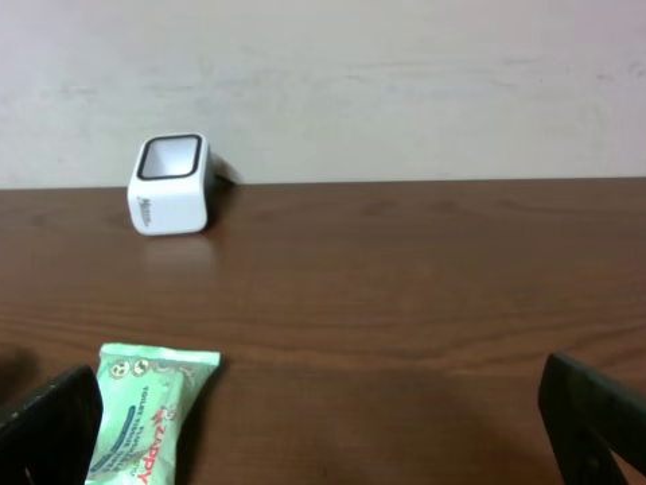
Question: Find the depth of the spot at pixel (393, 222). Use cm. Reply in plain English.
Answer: Relative to the camera, the spot at pixel (393, 222) sits at a depth of 49.1cm.

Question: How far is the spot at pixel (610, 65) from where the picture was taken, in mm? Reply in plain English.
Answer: The spot at pixel (610, 65) lies at roughly 488mm from the camera.

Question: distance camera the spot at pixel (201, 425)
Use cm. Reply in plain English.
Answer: The spot at pixel (201, 425) appears at a camera distance of 28.3cm.

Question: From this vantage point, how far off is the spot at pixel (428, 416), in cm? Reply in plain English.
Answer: Along the camera's viewing axis, the spot at pixel (428, 416) is 27.7cm out.

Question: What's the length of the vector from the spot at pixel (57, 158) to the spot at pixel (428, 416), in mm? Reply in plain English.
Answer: As the crow flies, the spot at pixel (57, 158) to the spot at pixel (428, 416) is 617mm.

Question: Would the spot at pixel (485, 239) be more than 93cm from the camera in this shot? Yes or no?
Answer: No.

